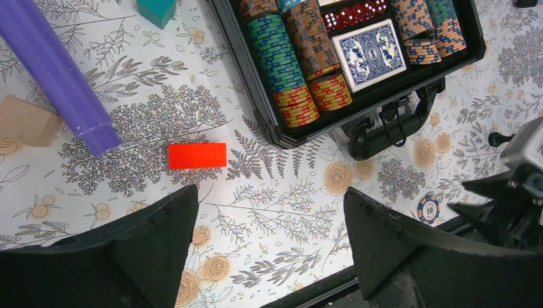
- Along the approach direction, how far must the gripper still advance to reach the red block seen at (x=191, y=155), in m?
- 0.088m.
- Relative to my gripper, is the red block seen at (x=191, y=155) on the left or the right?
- Left.
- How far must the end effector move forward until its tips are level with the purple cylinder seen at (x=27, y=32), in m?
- 0.124m.
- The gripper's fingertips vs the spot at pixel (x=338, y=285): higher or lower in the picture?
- Higher.
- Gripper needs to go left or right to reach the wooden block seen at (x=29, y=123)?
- Left.
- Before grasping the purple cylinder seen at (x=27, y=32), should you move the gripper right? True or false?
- False.
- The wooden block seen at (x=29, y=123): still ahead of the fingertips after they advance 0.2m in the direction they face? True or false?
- False.
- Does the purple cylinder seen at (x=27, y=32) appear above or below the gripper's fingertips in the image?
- Above.
